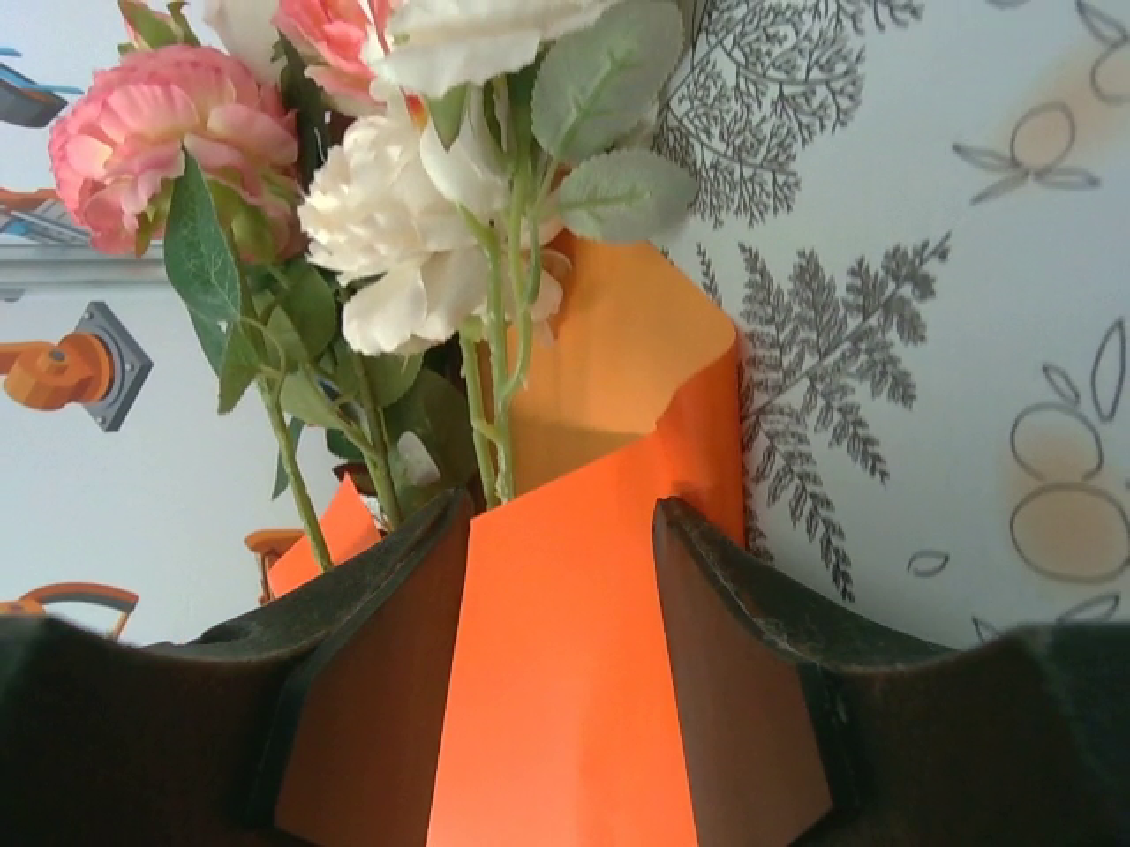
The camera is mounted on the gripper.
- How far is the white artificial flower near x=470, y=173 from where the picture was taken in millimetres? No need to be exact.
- 148 millimetres.
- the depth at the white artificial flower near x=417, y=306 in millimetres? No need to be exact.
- 172 millimetres.
